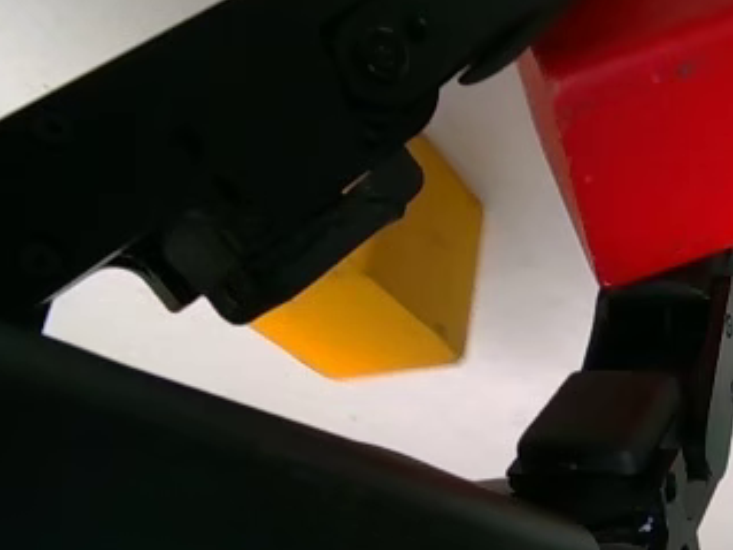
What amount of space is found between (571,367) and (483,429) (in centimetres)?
7.8

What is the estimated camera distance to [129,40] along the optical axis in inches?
9.00

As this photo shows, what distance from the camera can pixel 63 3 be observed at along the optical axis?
0.223 meters

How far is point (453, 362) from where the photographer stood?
0.762ft

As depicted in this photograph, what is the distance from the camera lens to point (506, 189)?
0.808ft

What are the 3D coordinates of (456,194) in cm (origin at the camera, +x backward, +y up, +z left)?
(-24.3, 2.1, -2.5)

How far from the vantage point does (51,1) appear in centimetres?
22.3

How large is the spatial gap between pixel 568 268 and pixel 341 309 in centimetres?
8.9

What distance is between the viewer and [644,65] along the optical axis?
114mm

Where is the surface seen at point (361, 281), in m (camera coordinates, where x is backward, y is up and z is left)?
(-0.206, -0.002, 0.000)

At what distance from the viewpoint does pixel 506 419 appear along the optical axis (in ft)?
1.260

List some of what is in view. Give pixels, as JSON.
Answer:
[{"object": "red block", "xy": [699, 97]}]

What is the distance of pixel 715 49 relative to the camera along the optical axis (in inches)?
4.44
